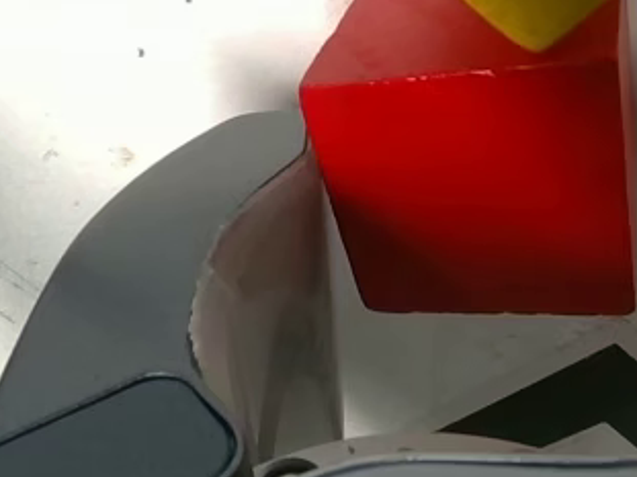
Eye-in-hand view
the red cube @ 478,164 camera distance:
10 cm
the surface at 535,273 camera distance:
11 cm
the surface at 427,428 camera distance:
21 cm
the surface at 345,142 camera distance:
11 cm
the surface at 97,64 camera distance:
16 cm
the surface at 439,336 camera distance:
18 cm
